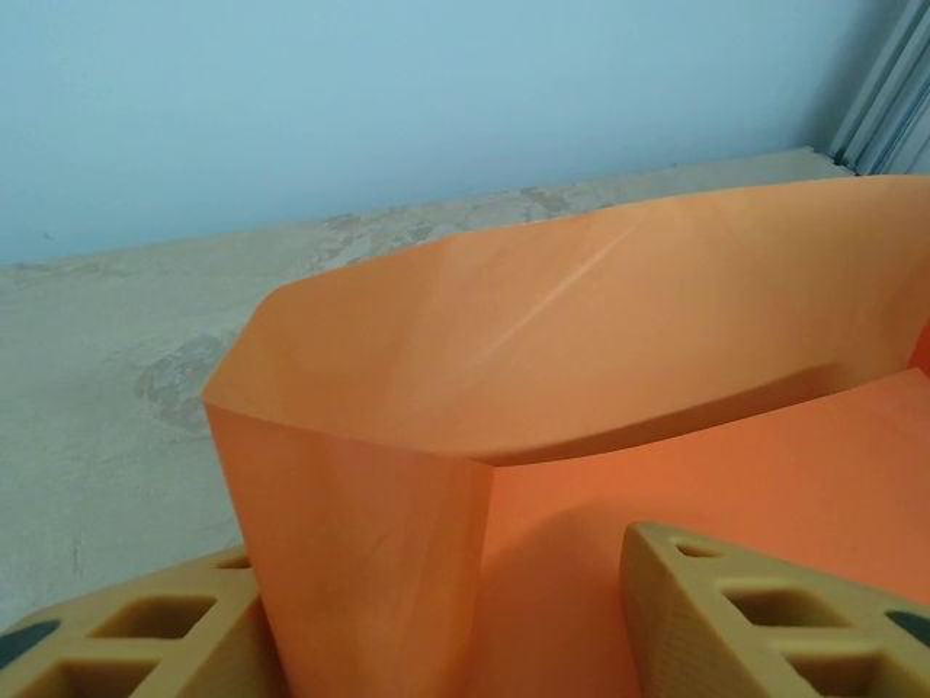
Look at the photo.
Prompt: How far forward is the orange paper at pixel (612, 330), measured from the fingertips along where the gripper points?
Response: Close to 47 mm.

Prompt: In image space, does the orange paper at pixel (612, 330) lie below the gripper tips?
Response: No.

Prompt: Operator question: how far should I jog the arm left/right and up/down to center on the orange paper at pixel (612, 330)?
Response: Needs 33 mm right and 19 mm up to point at the orange paper at pixel (612, 330).

